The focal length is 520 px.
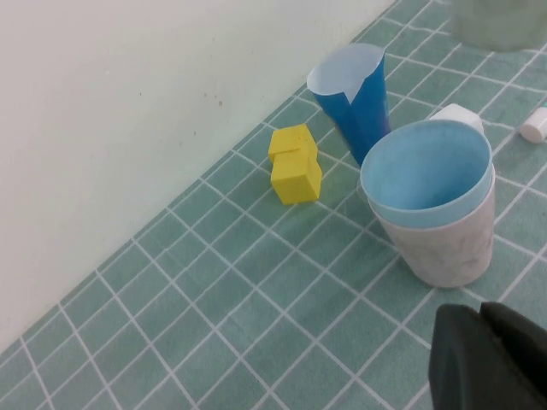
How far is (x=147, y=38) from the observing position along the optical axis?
0.497m

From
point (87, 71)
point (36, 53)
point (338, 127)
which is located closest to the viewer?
point (338, 127)

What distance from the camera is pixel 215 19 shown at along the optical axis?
0.533 metres

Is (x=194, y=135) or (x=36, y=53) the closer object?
(x=36, y=53)

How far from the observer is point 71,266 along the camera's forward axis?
1.797ft

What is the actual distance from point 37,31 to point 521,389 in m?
0.463

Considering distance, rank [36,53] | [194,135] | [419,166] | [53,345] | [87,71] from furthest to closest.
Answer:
1. [194,135]
2. [53,345]
3. [87,71]
4. [36,53]
5. [419,166]

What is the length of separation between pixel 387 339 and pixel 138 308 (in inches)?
9.58

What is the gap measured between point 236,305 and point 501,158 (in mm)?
257

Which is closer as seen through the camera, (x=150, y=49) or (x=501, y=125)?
(x=501, y=125)

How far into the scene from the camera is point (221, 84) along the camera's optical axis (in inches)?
22.34

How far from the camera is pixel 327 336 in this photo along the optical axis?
395 millimetres

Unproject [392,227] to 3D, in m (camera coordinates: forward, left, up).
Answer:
(0.328, -0.074, -0.011)

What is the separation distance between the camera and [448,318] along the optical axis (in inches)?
4.19

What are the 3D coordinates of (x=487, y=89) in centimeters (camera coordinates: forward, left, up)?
(50.3, -20.3, 11.6)

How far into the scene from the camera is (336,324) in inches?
15.68

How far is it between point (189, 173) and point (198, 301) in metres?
0.173

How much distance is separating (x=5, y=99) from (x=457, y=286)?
39.5 cm

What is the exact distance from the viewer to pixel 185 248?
0.524 metres

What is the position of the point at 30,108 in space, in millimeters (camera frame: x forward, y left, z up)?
(459, 215, 90)

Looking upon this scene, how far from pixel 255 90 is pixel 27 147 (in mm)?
250

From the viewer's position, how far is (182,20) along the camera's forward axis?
51.2cm

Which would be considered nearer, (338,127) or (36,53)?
(338,127)
